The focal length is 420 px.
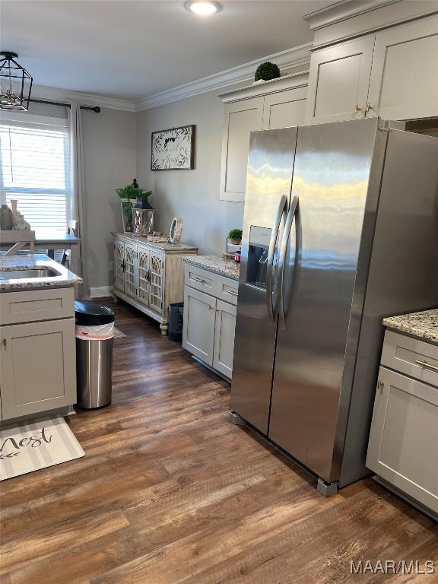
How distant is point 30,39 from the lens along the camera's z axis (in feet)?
10.8

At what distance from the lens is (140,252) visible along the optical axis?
4805 millimetres

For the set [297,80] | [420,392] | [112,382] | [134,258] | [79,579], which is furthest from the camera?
[134,258]

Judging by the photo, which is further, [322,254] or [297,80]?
[297,80]

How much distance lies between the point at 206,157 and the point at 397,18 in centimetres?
256

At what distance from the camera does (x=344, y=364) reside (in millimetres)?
2014

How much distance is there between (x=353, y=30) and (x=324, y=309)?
1.54 m

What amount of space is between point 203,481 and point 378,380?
3.43 ft

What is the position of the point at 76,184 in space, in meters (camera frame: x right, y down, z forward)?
(-1.78, -1.35, 5.29)

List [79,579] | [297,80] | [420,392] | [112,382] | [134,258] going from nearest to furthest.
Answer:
[79,579] < [420,392] < [297,80] < [112,382] < [134,258]

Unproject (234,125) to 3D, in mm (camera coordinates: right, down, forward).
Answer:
(124, -1318, 3357)

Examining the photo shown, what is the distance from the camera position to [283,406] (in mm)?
2385

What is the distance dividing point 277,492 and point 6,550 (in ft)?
4.11

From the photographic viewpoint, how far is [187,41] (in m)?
3.15

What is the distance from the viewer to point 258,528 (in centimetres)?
193

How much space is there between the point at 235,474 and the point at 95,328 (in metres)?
1.28

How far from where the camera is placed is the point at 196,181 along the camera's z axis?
4645 mm

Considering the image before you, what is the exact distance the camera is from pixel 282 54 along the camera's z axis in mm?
3275

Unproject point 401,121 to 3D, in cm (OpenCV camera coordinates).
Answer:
(92, -86, 213)

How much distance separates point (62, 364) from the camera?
2.62 metres

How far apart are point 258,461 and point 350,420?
0.61 meters

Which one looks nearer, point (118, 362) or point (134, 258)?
point (118, 362)

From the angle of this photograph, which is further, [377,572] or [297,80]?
[297,80]
